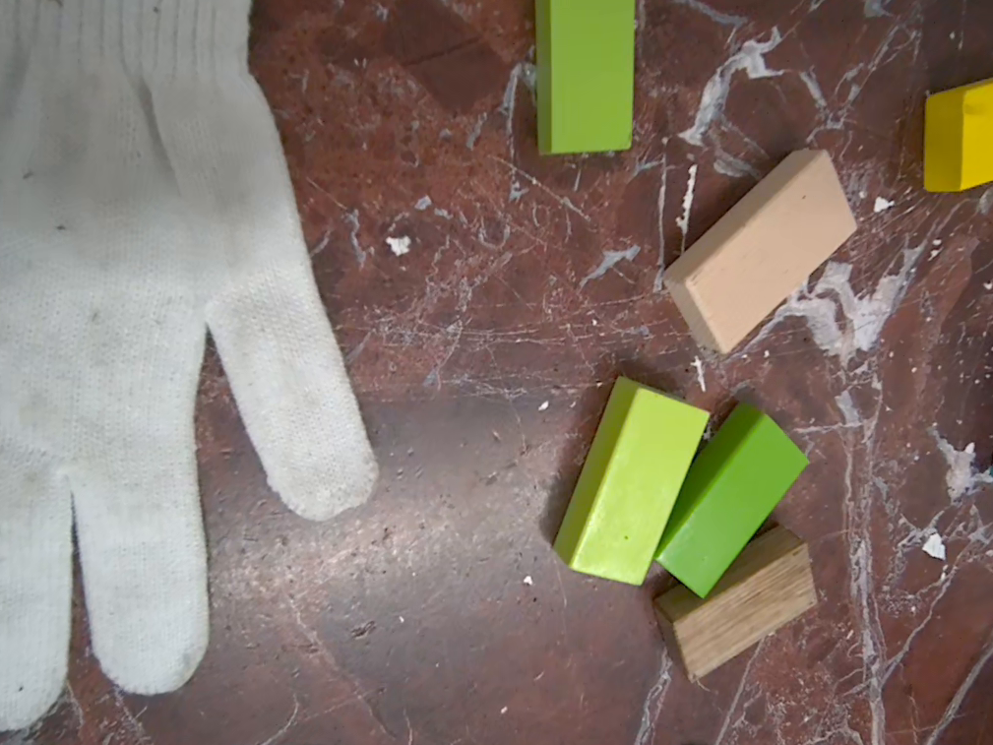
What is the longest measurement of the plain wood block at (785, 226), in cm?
6.3cm

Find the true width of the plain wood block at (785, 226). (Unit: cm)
3.3cm

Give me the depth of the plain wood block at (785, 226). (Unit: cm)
20.6cm

